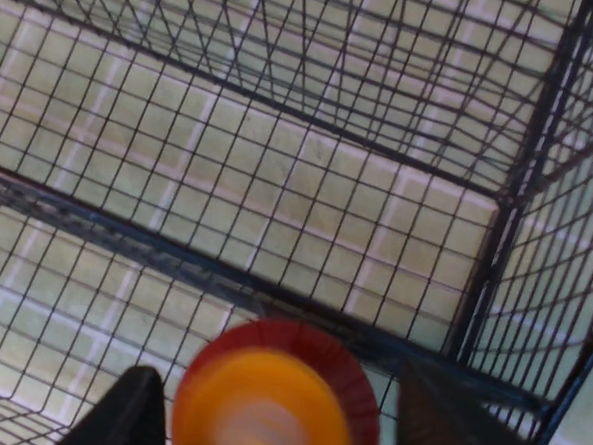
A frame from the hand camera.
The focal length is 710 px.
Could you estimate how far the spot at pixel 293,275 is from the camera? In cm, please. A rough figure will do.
roughly 31 cm
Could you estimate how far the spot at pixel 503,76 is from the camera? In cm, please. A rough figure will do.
roughly 32 cm
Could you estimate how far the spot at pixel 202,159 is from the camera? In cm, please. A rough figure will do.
roughly 32 cm
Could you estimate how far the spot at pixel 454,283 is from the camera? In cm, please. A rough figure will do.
roughly 31 cm
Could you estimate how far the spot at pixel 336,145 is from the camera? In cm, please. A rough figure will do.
roughly 32 cm
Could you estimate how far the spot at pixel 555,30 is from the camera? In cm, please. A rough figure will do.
roughly 33 cm
